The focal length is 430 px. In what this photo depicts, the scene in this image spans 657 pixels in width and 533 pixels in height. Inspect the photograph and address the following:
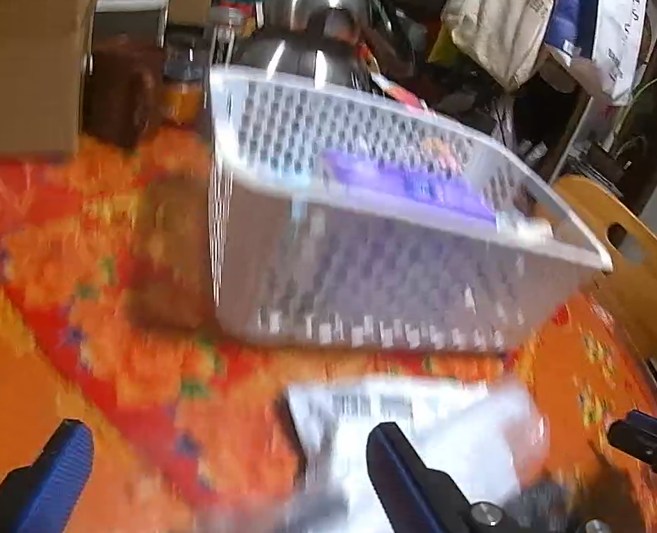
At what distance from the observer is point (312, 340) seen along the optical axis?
0.272 m

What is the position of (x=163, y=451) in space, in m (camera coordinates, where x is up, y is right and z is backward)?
(-0.095, -0.082, -0.193)

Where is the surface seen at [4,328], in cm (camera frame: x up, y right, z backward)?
(-3.5, -19.7, -20.6)

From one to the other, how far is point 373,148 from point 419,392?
23.7 cm

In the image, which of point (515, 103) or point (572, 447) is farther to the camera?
point (515, 103)

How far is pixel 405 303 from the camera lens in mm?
258

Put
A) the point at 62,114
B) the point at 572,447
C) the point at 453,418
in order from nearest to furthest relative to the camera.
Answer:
the point at 453,418 → the point at 572,447 → the point at 62,114

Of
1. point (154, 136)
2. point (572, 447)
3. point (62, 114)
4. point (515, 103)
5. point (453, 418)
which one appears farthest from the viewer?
point (515, 103)

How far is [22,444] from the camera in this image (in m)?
0.161

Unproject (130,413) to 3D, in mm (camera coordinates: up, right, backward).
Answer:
(-79, -104, -201)

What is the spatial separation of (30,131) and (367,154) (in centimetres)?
33.2

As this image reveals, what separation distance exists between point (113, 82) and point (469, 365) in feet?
1.408

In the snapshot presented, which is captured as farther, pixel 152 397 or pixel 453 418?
pixel 453 418

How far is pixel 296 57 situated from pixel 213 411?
0.352 meters

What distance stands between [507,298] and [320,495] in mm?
182

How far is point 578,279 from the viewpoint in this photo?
286 mm

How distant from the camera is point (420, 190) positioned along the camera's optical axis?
0.876ft

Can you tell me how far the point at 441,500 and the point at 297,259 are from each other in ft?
0.499

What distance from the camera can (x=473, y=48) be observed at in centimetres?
81.3

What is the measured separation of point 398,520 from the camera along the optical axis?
8.7 centimetres

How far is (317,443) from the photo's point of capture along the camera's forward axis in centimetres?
21.3

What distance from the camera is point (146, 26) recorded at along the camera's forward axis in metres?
0.460

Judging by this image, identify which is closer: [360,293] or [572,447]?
[360,293]
